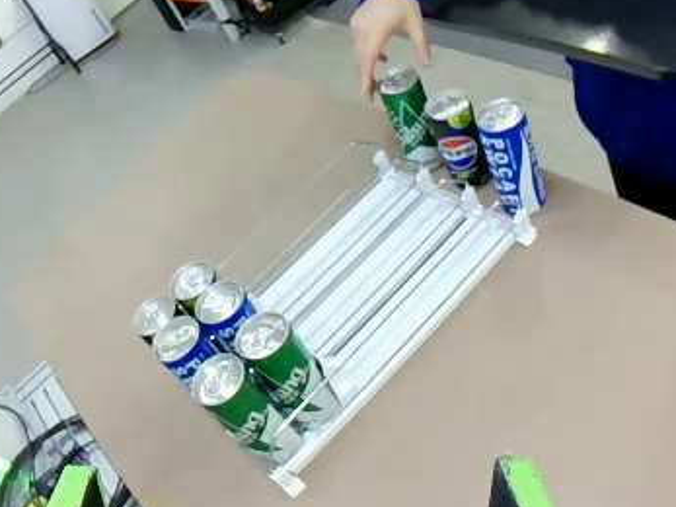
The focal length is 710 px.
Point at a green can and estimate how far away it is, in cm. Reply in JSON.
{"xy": [267, 344], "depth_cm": 60.7}
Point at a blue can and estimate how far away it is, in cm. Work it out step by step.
Location: (182, 348)
Opposite edges: (165, 366), (199, 328)
Apparent span = √((199 - 165)² + (366 - 328)²) = 51 px
True span ≈ 4.8 cm
Depth = focal length · true span / apparent span = 710 · 4.8 / 51 = 66.8 cm
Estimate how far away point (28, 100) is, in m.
4.051
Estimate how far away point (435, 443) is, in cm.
64.1
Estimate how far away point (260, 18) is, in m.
3.155
